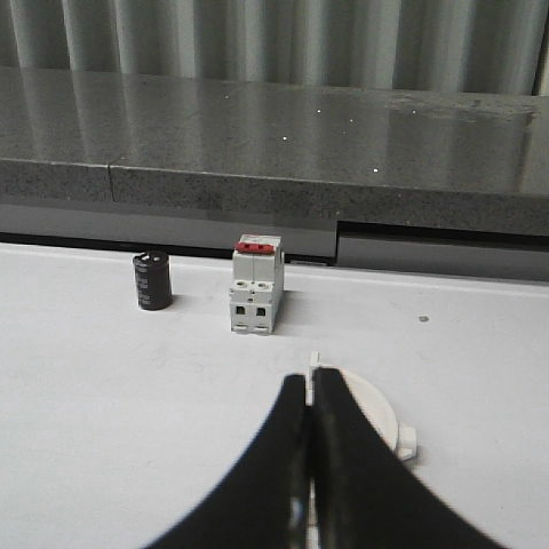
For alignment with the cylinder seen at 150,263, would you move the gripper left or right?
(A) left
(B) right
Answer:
(A) left
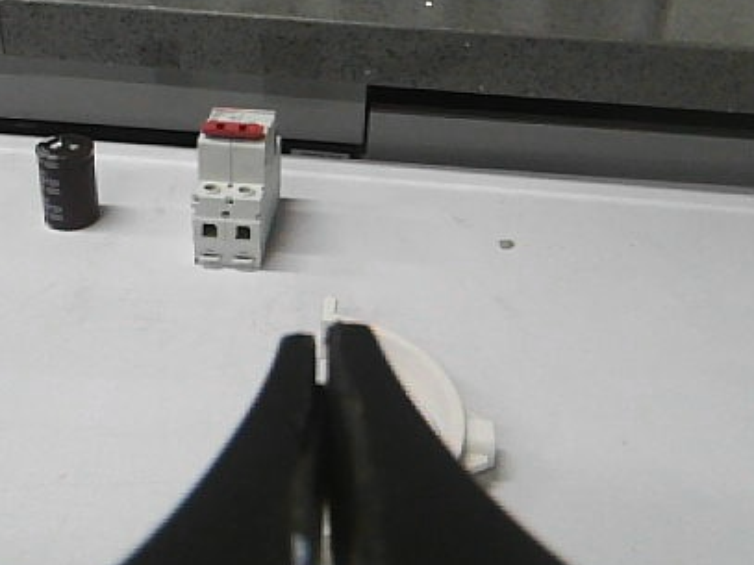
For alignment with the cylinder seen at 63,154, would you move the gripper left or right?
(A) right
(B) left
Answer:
(B) left
